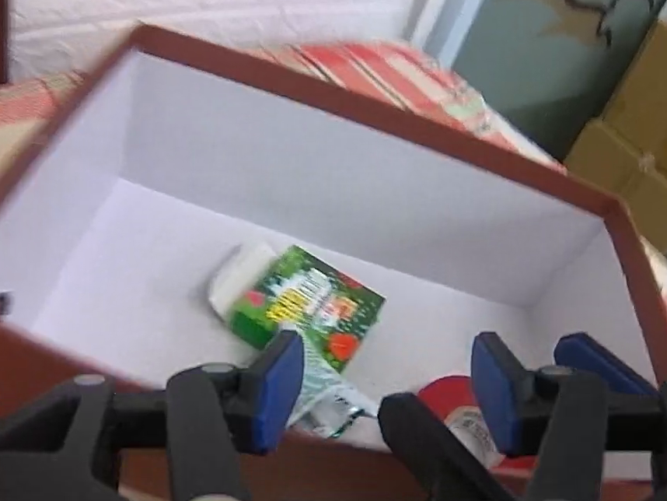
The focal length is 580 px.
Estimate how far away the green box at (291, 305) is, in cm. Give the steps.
Actual span ≈ 6.1 cm
Endpoints: (255, 283), (358, 345)
Span in pixels = √((358 − 255)² + (345 − 283)²) = 120 px
Depth = focal length × actual span ÷ span in pixels = 580 × 6.1 ÷ 120 = 29.5 cm
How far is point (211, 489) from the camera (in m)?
0.064
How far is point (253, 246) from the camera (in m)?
0.319
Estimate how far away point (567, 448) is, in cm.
7.4
